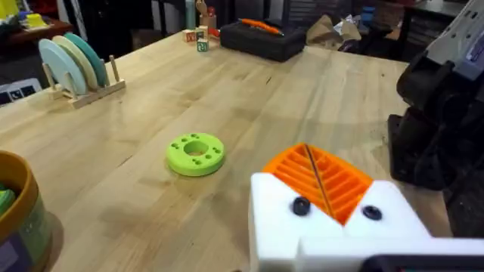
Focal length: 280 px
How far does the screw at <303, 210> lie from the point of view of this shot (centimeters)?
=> 10.6 centimeters
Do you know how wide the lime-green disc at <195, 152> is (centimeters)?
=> 8.5 centimeters
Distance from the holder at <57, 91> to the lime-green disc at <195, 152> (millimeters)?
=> 353 millimeters
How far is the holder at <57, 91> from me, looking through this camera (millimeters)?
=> 568 millimeters
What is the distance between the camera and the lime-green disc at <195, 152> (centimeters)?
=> 43.6 centimeters
